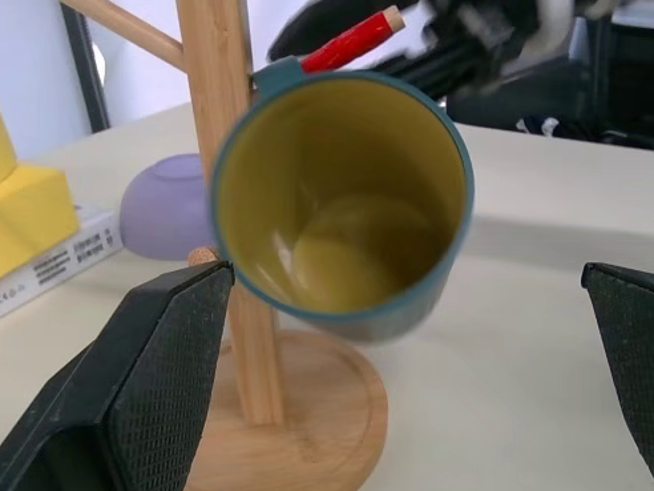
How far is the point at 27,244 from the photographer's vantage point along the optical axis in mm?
385

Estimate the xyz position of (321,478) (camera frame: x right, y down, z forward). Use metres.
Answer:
(-0.003, 0.111, 0.251)

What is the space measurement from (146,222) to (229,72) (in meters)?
0.289

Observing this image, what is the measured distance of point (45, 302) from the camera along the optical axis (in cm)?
40.3

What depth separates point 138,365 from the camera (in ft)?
0.217

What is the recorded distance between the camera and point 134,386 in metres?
0.065

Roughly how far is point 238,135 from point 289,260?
2.11 inches

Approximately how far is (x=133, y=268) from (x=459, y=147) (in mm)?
349

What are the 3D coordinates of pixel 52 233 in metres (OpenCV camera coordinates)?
(-0.204, -0.009, 0.402)

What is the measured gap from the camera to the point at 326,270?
8.10 inches

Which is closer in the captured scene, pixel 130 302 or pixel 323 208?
pixel 130 302

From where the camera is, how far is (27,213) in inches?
14.97

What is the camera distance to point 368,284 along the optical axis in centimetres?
20.5

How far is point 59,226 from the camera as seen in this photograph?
40.5 centimetres

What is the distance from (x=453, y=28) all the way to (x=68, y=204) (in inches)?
12.65

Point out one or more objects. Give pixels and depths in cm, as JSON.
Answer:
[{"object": "lilac bowl", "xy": [165, 205], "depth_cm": 44.8}]

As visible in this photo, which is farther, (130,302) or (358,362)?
(358,362)
